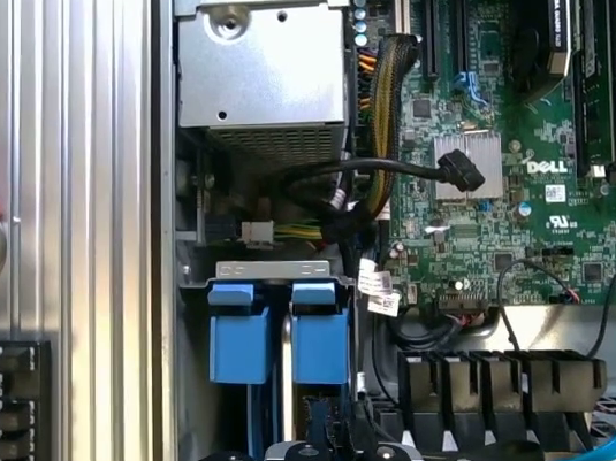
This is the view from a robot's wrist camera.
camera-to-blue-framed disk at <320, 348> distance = 7in
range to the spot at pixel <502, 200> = 12in
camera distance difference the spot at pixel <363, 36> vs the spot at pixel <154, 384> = 6in
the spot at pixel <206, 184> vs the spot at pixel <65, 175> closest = the spot at pixel <206, 184>
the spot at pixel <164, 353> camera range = 6in
